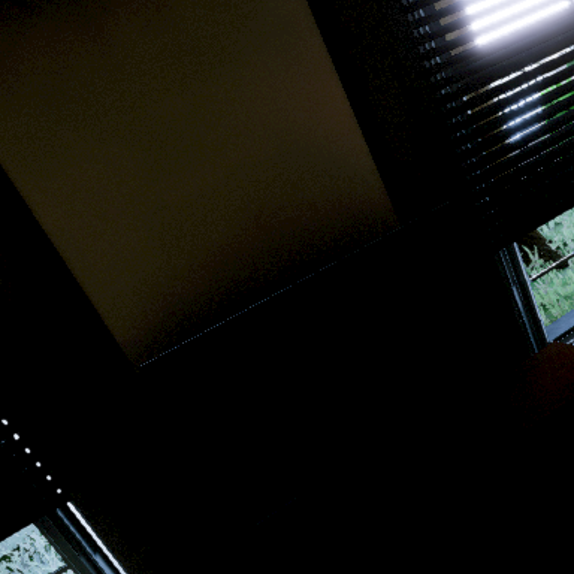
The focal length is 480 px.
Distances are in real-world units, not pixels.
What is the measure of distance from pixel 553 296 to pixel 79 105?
4477 millimetres

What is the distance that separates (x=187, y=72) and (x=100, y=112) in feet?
1.17

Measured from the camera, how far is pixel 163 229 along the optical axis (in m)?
2.01

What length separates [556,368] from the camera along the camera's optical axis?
2065mm

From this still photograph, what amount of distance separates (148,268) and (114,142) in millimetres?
474

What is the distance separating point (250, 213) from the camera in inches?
81.7

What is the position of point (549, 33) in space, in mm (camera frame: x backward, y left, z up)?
(-2402, -1352, 1289)

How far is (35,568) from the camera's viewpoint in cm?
484

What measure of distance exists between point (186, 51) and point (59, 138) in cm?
57

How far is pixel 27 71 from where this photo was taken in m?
1.89

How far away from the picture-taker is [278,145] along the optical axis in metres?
2.08

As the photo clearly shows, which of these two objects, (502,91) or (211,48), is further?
(502,91)

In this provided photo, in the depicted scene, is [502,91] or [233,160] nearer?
[233,160]

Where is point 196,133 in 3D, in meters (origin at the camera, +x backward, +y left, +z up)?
(-2.01, 0.33, 0.59)

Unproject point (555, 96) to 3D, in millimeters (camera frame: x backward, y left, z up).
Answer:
(-2413, -1407, 989)

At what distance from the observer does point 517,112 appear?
238cm

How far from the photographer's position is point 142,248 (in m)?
1.99

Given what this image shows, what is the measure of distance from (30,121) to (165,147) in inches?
17.4

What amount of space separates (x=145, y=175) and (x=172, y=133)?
0.19 metres

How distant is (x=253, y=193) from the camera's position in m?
2.07
